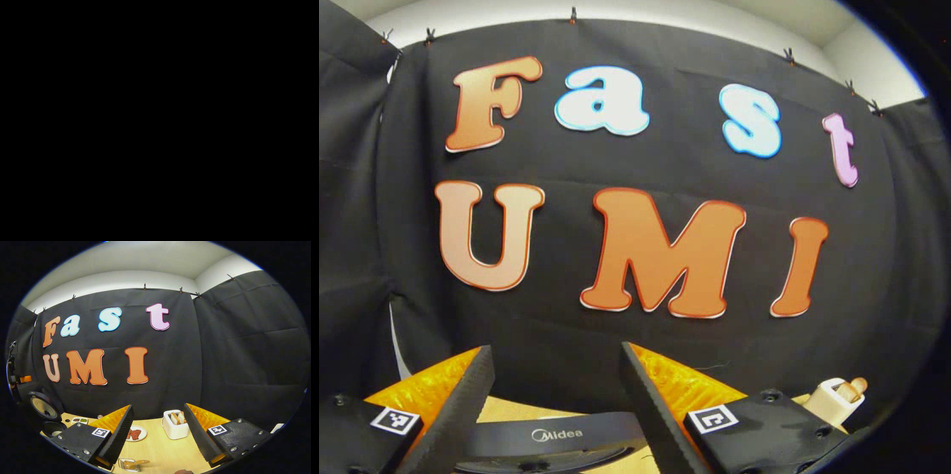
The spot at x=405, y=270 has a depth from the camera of 59.7 centimeters.
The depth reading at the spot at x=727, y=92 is 64.6 centimeters.
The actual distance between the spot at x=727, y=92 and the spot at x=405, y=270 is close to 113.1 centimeters.
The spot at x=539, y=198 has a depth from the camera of 59.2 centimeters.
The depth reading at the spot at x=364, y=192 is 48.6 centimeters.
